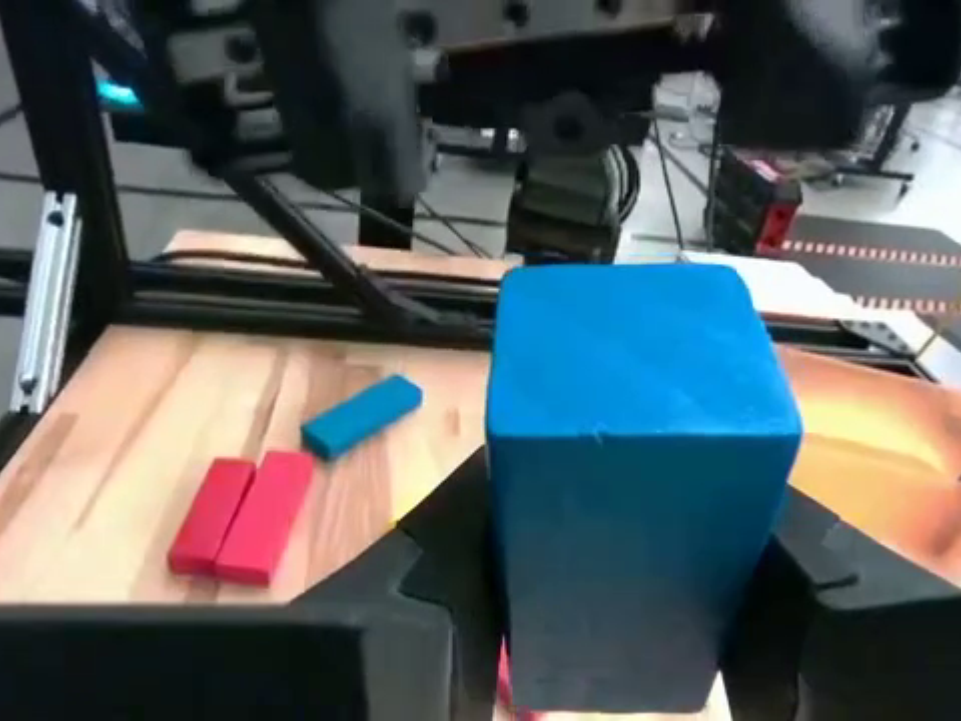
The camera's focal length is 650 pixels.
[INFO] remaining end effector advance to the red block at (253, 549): 196 mm
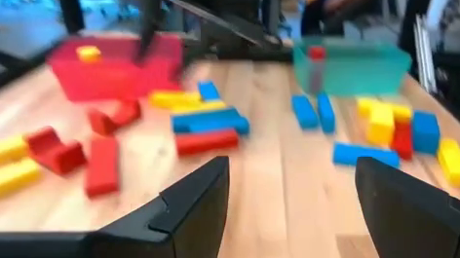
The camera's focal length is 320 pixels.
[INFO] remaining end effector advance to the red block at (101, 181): 173 mm
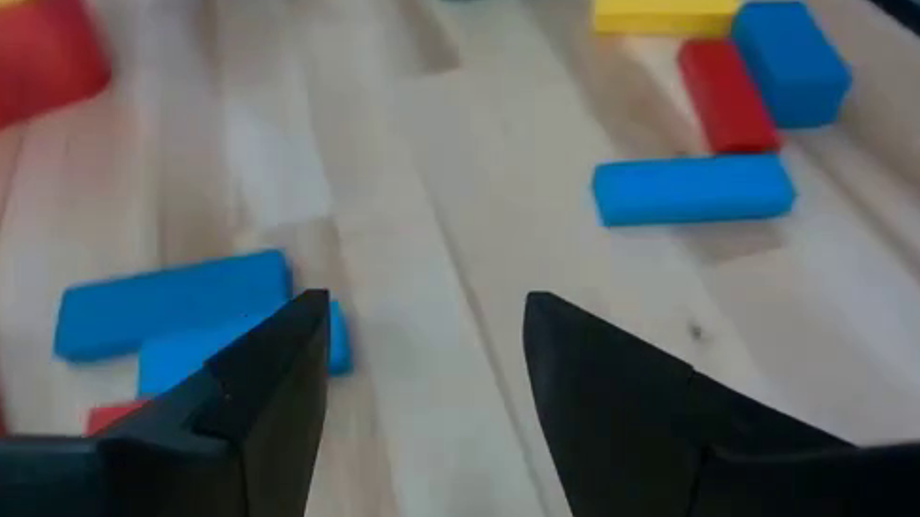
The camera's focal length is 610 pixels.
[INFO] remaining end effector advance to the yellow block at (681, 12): 245 mm
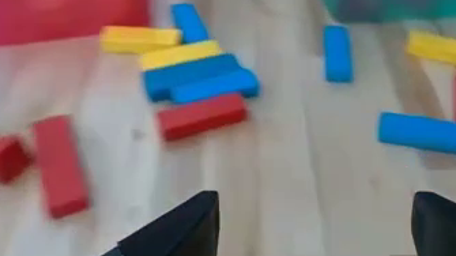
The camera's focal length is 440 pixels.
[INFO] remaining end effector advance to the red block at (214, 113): 260 mm
